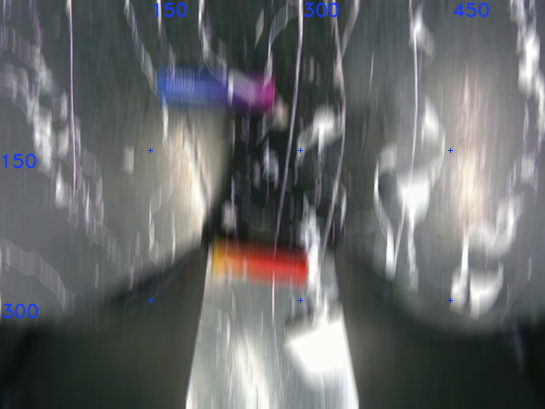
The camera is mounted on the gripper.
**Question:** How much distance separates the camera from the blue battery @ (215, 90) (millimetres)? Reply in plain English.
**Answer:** Its depth is about 120 mm.

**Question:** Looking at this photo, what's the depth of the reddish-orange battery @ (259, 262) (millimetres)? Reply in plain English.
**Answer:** Looks like 148 mm.

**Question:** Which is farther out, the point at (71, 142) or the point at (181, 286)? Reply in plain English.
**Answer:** The point at (71, 142) is deeper.

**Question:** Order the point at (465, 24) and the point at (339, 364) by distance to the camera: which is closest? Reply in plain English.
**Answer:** The point at (465, 24), I think.

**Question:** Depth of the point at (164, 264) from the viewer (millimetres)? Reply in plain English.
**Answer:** The camera is 114 mm from the point at (164, 264).

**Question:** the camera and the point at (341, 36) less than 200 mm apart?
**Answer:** Yes.

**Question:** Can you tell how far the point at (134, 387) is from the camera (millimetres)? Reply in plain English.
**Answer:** Estimated at 73 mm.

